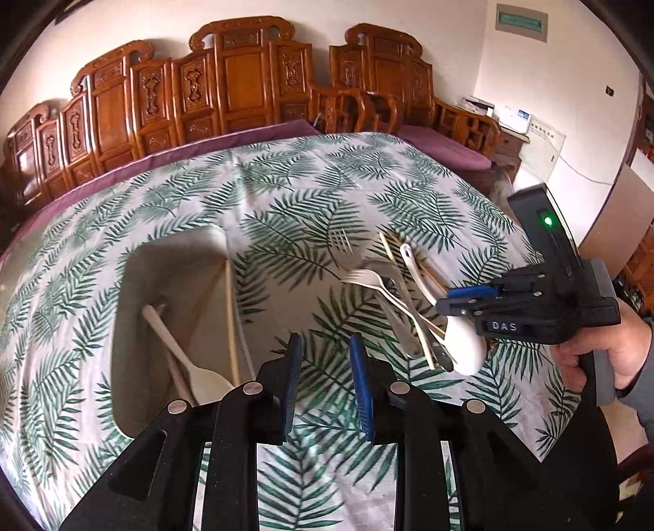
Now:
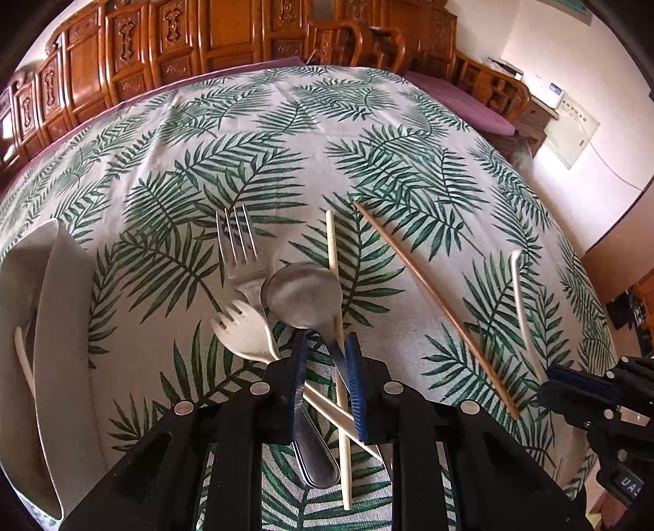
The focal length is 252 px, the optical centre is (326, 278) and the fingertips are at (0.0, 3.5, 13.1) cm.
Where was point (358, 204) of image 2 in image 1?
[395, 229]
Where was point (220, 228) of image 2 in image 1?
[326, 243]
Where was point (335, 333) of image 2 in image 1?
[401, 284]
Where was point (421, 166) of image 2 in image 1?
[424, 205]
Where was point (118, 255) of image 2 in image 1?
[254, 257]
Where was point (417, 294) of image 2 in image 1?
[436, 269]
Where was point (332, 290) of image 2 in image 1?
[394, 267]
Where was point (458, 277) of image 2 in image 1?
[455, 261]
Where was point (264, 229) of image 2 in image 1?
[351, 243]
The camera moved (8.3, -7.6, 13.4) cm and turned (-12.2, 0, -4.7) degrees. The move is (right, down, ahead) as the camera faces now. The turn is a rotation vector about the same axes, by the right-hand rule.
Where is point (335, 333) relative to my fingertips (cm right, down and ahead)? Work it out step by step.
Match in image 1: (401, 284)
Lens distortion: small
With the camera's turn undone = (401, 284) rotated by (12.2, 0, 4.7) degrees = (404, 236)
Parallax in y = 236 - 333 = -97 px
Pixels from centre = 236 - 278 = -42 px
Depth = (focal length * move down - pixels from centre * move ahead) / parallax = (252 * (-7.6) - (-42) * 13.4) / (-97) = (-1915.2 - (-562.8)) / (-97) = -1352.4 / (-97) = 13.9 cm
Right of the camera = (x - centre x) * depth / focal length = (335 - 326) * 13.9 / 252 = 0.5 cm
Down from the camera = (y - centre y) * depth / focal length = (333 - 278) * 13.9 / 252 = 3.0 cm
Offset = (right, down, depth) - fingertips = (0.5, 3.0, 13.9) - (0.0, 3.5, 13.1) = (0.5, -0.5, 0.8) cm
Between the fingers? maybe
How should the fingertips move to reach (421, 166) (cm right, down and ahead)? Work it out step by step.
Match in image 1: (424, 205)
Lens distortion: too large to triangulate
Depth by eye ~ 23.9 cm
Right of the camera ~ 10.2 cm
Down from the camera ~ -12.1 cm
Offset = (right, down, depth) - fingertips = (10.2, -12.1, 23.9) - (0.0, 3.5, 13.1) = (10.2, -15.6, 10.8) cm
Between the fingers? no
